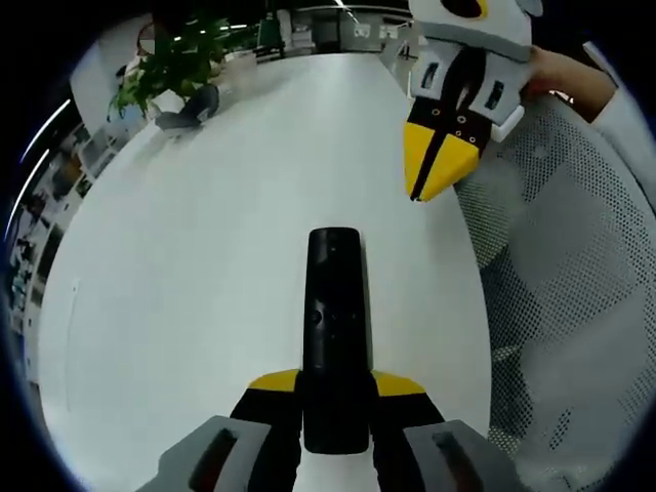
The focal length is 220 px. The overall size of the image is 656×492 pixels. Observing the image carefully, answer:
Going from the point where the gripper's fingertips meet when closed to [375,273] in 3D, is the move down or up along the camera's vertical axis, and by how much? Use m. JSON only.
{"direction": "up", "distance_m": 0.044}

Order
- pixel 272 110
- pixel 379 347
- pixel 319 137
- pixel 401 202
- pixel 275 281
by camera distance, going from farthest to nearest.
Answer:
1. pixel 272 110
2. pixel 319 137
3. pixel 401 202
4. pixel 275 281
5. pixel 379 347

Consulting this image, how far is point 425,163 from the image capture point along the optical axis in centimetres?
11.4

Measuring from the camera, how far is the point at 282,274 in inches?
6.37

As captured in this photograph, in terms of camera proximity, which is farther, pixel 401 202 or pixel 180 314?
pixel 401 202

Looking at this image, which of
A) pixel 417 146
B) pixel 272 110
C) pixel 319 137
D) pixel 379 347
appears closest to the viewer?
pixel 417 146

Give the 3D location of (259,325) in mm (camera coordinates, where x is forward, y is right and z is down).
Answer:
(143, -57, 44)

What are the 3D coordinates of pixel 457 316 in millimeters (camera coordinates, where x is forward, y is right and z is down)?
(139, 87, 38)

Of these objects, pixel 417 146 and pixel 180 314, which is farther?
pixel 180 314

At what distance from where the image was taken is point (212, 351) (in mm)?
134

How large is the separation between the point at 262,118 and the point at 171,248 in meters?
0.280

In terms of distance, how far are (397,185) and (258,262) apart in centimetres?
15.2

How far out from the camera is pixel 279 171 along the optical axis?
222mm

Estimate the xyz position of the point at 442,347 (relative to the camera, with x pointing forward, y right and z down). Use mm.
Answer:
(130, 71, 58)

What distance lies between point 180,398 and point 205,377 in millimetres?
36

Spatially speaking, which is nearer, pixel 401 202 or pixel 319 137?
pixel 401 202

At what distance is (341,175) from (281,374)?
0.625ft

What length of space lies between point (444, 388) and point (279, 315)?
127mm

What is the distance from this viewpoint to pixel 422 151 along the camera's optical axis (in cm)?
11.1

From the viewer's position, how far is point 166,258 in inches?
6.85

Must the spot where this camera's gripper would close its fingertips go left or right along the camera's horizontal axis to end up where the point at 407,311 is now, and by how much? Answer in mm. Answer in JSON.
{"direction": "right", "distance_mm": 50}

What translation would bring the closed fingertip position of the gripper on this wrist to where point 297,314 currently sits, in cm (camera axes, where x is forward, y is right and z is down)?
(2.3, -2.6, -1.6)

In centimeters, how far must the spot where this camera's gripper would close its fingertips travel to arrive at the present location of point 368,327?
2.9

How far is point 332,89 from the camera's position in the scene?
0.374m

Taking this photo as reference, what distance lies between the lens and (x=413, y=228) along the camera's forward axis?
0.178m

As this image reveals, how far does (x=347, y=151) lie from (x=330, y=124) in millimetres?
86

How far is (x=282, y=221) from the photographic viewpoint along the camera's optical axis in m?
0.186
